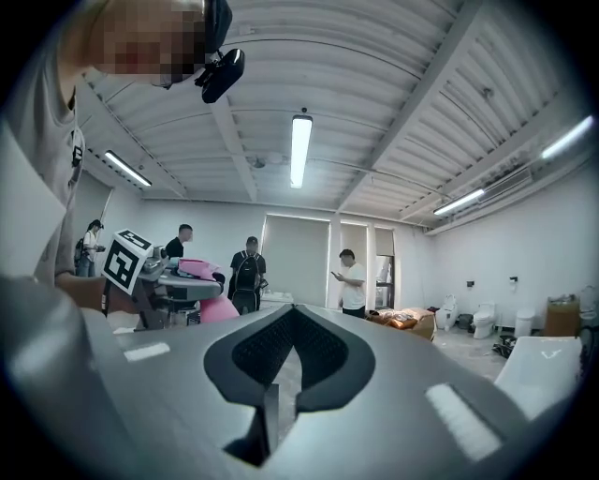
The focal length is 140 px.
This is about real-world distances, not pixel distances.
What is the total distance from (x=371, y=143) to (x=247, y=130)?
1585 mm

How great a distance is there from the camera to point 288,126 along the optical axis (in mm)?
1411

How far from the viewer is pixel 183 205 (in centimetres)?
305.4

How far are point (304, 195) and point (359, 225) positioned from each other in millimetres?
1612

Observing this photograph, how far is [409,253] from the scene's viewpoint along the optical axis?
3.21 meters

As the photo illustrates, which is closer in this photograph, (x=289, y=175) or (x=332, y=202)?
(x=289, y=175)

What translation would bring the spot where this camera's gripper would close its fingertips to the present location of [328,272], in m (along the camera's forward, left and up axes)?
(2.952, -0.678, -0.733)

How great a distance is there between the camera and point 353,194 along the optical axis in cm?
240.9

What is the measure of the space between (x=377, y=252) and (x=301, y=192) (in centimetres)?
242.6

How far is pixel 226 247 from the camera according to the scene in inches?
114.77

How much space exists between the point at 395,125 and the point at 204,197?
3.79 m

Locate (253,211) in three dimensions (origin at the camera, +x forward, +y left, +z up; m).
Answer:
(3.200, 1.049, 0.601)

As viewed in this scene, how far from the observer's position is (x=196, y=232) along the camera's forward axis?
2.92 meters

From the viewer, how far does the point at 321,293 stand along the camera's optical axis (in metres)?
2.96

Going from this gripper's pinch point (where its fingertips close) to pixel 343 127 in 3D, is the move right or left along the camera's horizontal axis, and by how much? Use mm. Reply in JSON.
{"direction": "right", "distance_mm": 539}

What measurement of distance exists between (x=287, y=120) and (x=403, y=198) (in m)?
2.73

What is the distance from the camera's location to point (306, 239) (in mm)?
3244

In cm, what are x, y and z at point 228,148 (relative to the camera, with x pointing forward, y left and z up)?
(153.0, 88.3, 113.0)

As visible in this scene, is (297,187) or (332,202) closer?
(297,187)

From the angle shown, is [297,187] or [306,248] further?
[306,248]

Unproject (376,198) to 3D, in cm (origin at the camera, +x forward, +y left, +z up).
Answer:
(275.6, -169.4, 83.3)

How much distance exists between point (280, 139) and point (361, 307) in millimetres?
2581

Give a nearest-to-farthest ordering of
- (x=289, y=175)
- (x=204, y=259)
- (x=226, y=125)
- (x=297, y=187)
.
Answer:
(x=226, y=125) < (x=297, y=187) < (x=289, y=175) < (x=204, y=259)

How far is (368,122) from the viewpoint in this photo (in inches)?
48.33

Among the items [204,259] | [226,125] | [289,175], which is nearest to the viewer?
[226,125]

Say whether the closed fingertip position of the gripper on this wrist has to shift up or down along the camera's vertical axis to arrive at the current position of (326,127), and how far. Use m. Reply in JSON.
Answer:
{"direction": "up", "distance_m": 1.333}

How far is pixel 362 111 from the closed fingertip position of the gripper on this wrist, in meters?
1.83
